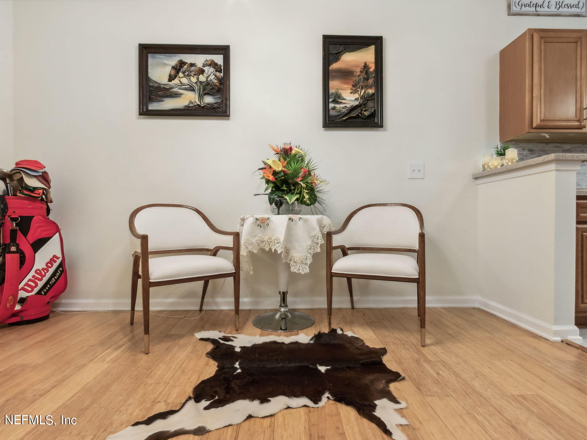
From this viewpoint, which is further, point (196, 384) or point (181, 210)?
point (181, 210)

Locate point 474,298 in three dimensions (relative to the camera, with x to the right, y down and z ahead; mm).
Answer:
(1555, 677, 2614)

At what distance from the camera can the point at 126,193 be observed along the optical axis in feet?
8.37

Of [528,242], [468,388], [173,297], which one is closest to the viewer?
[468,388]

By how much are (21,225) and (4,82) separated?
51.0 inches

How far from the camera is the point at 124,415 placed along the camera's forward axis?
1.14 m

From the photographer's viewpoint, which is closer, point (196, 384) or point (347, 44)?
point (196, 384)

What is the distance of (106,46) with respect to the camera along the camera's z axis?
8.31 feet

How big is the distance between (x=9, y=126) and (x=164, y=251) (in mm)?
1710

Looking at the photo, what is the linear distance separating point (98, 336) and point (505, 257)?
2910mm

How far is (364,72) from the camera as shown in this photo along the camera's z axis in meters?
2.58

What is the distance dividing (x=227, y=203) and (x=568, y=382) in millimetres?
2323

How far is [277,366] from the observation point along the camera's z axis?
1.50 m

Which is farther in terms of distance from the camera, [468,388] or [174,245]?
[174,245]

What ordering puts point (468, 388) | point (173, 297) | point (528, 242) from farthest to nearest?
point (173, 297) → point (528, 242) → point (468, 388)

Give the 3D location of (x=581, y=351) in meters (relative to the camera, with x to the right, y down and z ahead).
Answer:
(1.61, 0.73, 1.70)

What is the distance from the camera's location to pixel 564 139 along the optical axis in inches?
104

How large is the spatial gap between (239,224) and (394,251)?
1199mm

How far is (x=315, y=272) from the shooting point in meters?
2.59

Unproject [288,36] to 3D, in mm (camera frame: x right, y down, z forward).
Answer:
(-43, -1560, 2582)

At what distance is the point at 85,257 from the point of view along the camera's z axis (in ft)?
8.34

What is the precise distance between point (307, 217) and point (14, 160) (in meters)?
2.51

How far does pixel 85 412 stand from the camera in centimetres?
116
